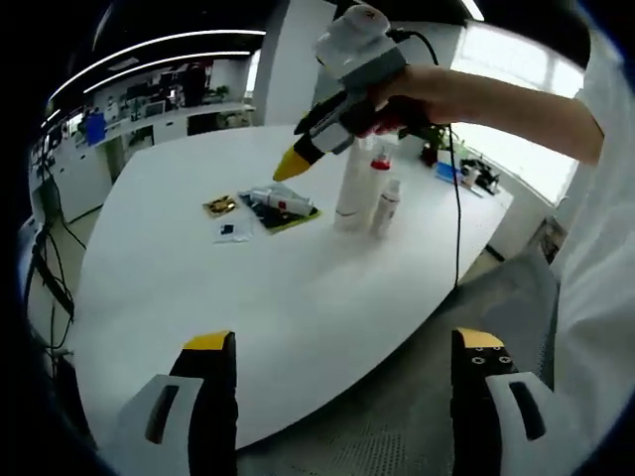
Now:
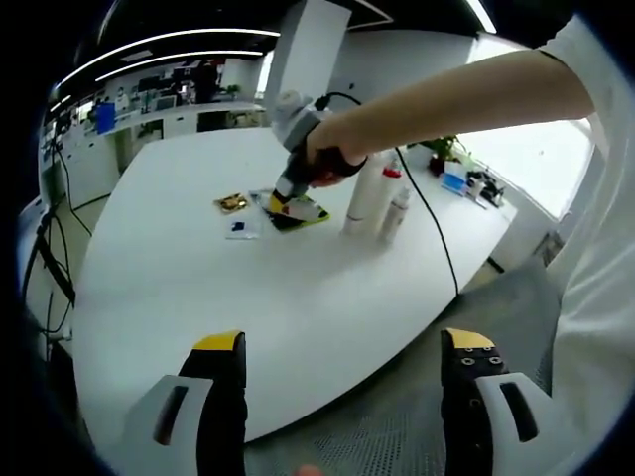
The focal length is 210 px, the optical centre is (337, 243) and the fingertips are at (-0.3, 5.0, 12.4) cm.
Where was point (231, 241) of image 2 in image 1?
[221, 244]
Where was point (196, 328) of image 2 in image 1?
[190, 331]
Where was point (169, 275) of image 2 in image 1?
[162, 282]
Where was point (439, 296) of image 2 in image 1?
[437, 288]
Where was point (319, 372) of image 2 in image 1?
[315, 372]
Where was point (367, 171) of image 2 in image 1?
[353, 164]
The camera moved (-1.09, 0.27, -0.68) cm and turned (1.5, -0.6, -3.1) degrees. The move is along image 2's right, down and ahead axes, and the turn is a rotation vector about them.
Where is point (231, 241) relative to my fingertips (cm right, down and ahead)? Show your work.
In image 1: (221, 244)
Lens distortion: too large to triangulate
Depth ≈ 30.4 cm
Right of the camera ≈ -16.9 cm
Down from the camera ≈ -0.4 cm
From the fingertips = (right, down, depth) − fingertips = (-16.9, -0.4, 30.4) − (-0.3, 5.0, 12.4) = (-16.6, -5.4, 18.0) cm
If I closed now, would that point be between the fingertips? no
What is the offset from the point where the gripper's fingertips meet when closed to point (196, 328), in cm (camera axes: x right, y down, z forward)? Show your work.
In image 1: (190, 331)
Lens distortion: too large to triangulate
Depth ≈ 18.5 cm
Right of the camera ≈ -16.1 cm
Down from the camera ≈ 9.7 cm
From the fingertips = (right, down, depth) − fingertips = (-16.1, 9.7, 18.5) − (-0.3, 5.0, 12.4) = (-15.8, 4.7, 6.1) cm
If I closed now, would that point be between the fingertips? no
